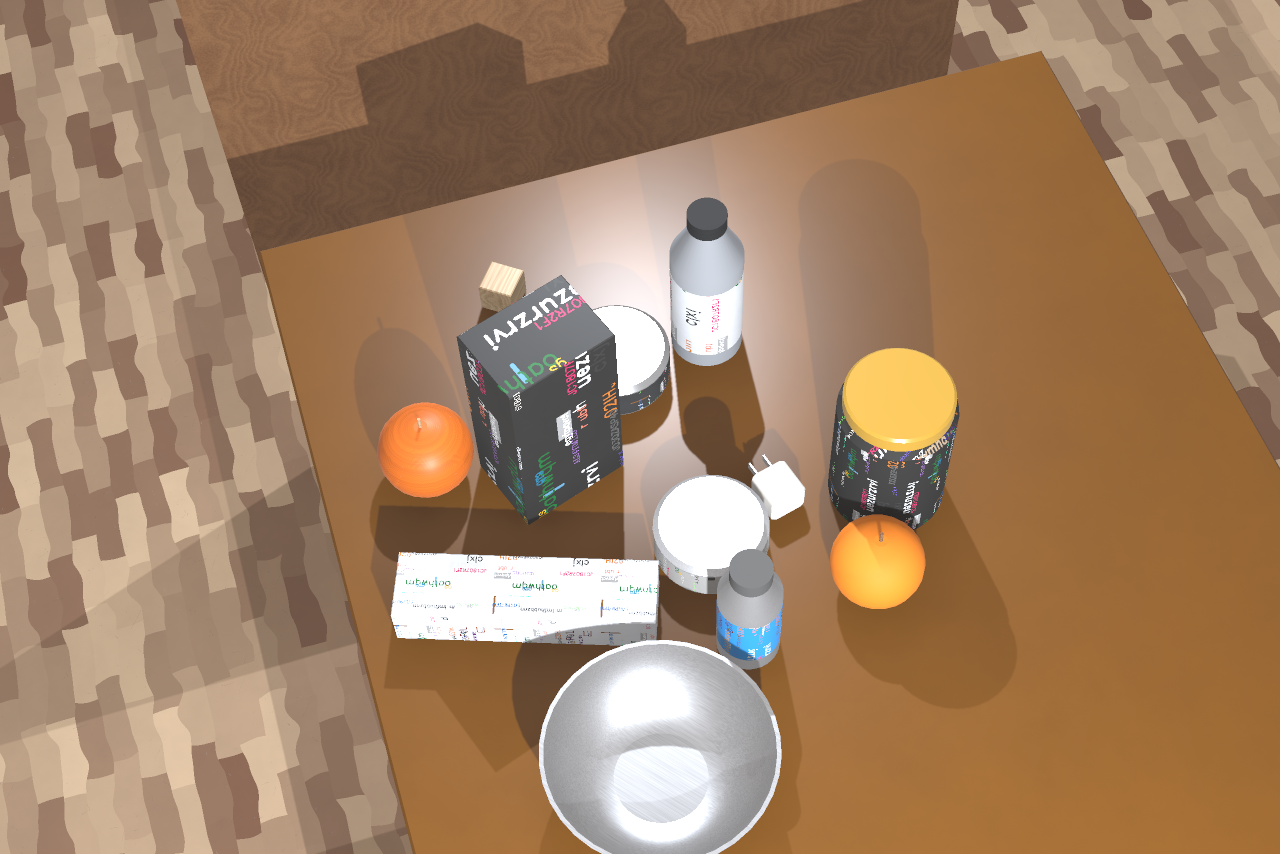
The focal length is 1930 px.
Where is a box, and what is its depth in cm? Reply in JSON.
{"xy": [544, 398], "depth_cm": 132.3}
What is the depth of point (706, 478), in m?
1.42
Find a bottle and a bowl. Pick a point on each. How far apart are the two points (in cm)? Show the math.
Bottle: at (706, 286), depth ≈ 142.5 cm
Bowl: at (660, 751), depth ≈ 133.9 cm
Offset in the image plane ≈ 33.0 cm
Depth offset = 142.5 - 133.9 = 8.6 cm
Straight-line distance = sqrt(offset in the image plane^2 + depth offset^2) = sqrt(33.0^2 + 8.6^2) = 34.1 cm
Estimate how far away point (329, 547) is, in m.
2.17
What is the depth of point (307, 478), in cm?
221.5
